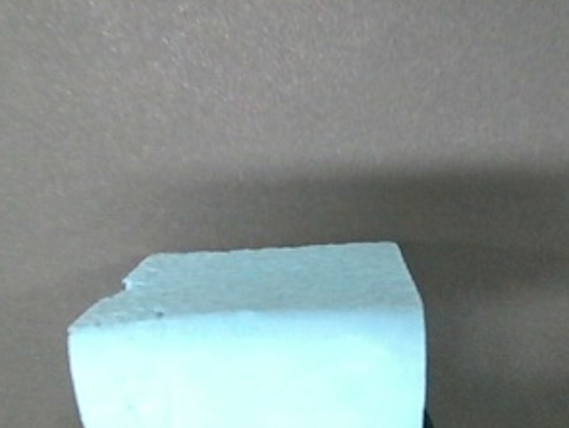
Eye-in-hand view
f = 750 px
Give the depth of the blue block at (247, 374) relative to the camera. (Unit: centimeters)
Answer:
12.2 cm, roughly.
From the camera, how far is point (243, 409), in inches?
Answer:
Close to 4.8 in.
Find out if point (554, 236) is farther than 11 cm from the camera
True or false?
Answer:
True.
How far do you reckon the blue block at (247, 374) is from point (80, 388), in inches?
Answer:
~1.1 in
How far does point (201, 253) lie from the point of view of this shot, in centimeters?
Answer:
Its depth is about 17.7 cm.
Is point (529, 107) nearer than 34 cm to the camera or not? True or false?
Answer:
True.
